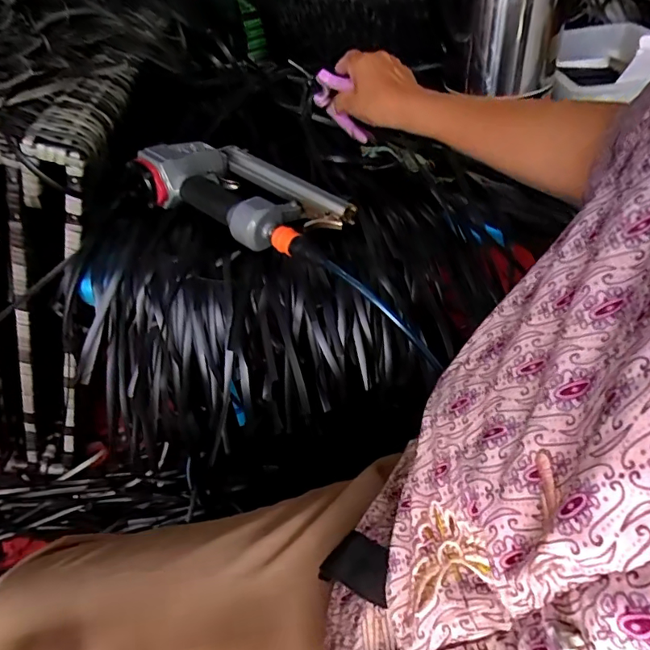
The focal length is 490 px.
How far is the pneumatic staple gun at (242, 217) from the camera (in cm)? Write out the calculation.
Edge pixels: (134, 160), (355, 211)
True size ≈ 27.1 cm
Size in pixels = √((355 - 134)² + (211 - 160)²) = 227 px
Distance from the camera = focal length × true size / size in pixels = 490 × 27.1 / 227 = 58.5 cm
